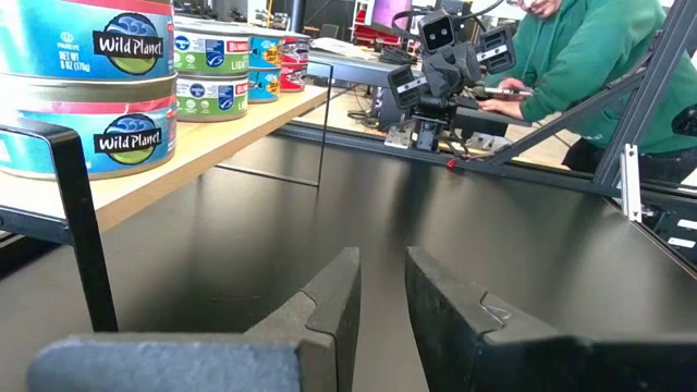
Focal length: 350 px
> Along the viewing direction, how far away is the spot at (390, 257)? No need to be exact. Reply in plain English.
From the viewpoint of this photo, the spot at (390, 257) is 17 inches away.
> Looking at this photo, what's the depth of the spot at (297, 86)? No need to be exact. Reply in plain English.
The distance between the camera and the spot at (297, 86) comes out to 17 inches.
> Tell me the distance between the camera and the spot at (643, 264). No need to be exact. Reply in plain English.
In this image, the depth of the spot at (643, 264) is roughly 19 inches.
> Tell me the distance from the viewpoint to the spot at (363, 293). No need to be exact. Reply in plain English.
The range from the camera to the spot at (363, 293) is 14 inches.
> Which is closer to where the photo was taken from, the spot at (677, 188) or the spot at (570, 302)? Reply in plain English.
Between the spot at (677, 188) and the spot at (570, 302), the one more in the foreground is the spot at (570, 302).
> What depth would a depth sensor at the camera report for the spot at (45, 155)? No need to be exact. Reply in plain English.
As far as I can tell, the spot at (45, 155) is 6 inches from the camera.
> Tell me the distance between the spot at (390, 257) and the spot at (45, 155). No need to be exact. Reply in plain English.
Going straight from the spot at (390, 257) to the spot at (45, 155) covers 13 inches.
